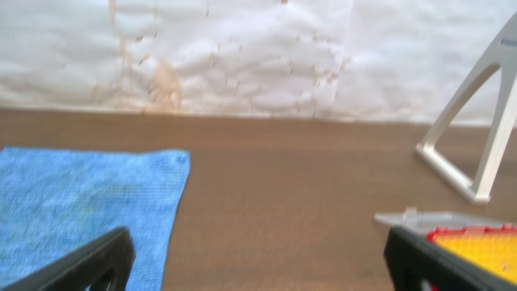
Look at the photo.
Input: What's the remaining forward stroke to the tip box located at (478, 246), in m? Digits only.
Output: 0.130
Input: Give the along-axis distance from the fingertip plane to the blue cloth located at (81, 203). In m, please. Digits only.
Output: 0.171
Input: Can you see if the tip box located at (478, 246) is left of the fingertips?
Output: nope
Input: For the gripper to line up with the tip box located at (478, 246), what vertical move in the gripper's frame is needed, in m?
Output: 0.129 down
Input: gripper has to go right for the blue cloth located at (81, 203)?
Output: nope
